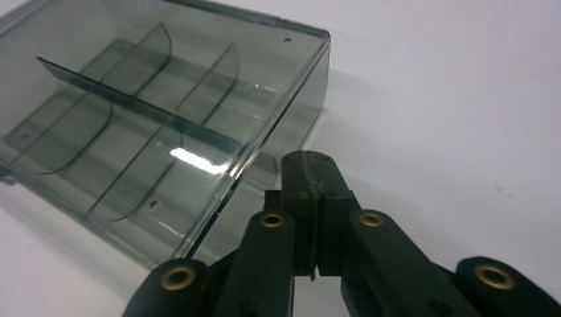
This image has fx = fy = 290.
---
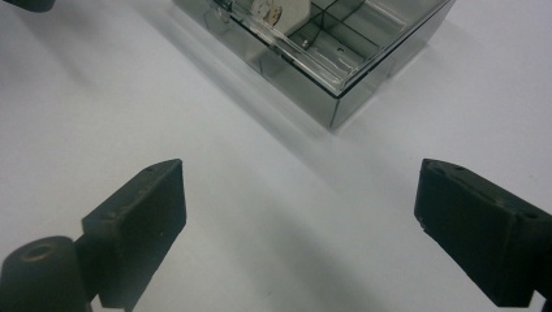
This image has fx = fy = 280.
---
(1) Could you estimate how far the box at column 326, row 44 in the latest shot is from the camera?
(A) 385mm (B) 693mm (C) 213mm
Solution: C
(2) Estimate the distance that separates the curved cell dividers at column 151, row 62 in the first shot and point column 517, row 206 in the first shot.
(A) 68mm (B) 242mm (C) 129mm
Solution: B
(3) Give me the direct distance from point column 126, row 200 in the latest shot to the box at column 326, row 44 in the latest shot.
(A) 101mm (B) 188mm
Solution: B
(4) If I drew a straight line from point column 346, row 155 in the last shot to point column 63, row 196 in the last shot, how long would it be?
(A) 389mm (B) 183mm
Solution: B
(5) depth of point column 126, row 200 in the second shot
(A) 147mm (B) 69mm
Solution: B
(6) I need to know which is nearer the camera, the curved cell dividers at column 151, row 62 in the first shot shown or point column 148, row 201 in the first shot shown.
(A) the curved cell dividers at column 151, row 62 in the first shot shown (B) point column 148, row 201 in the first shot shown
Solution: B
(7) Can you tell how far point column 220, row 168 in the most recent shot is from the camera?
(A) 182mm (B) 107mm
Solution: A
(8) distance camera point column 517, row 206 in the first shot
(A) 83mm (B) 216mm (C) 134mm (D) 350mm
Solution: C
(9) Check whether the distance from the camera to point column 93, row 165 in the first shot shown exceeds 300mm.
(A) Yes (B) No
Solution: B
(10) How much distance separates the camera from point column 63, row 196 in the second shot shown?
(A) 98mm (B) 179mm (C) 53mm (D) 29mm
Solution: B
